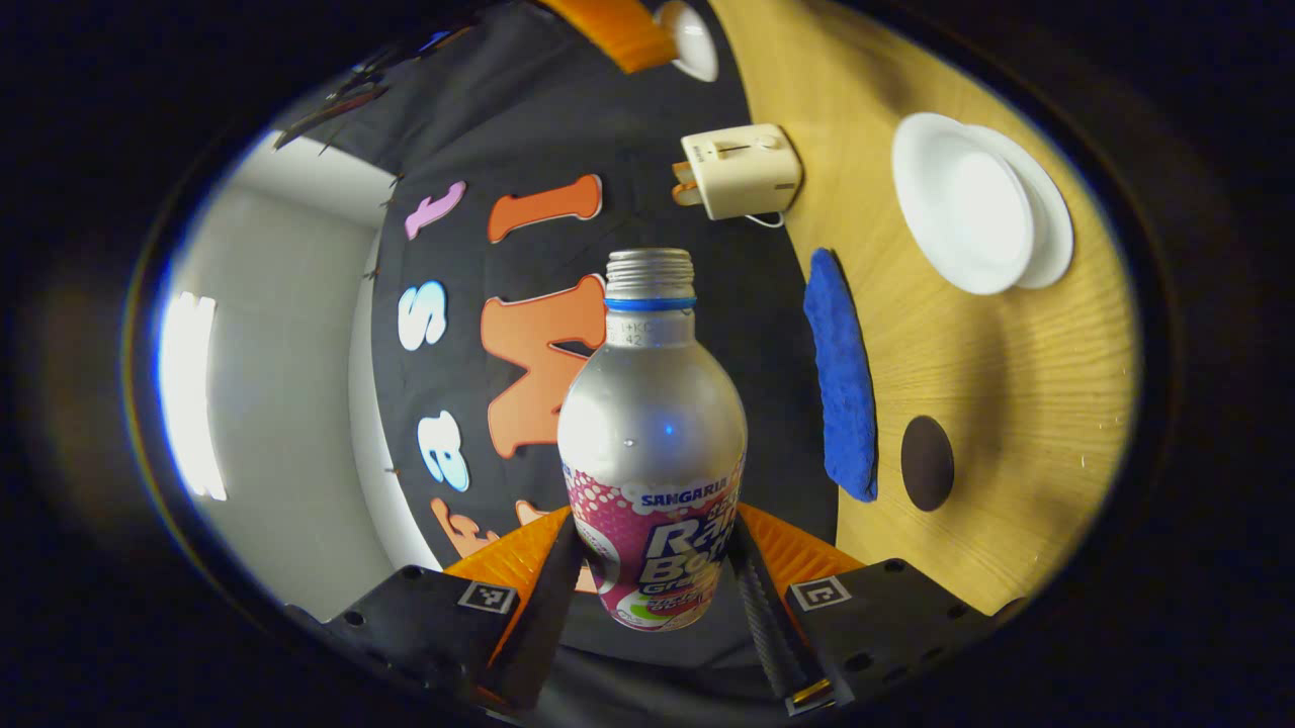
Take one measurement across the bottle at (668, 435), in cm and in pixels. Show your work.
Physical size: about 5.7 cm
Endpoints: (561, 457), (745, 420)
Size in the image = sqrt((745 - 561)^2 + (457 - 420)^2) = 188 px
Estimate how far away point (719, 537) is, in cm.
10.0
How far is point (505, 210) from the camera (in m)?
0.659
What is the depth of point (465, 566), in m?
0.075
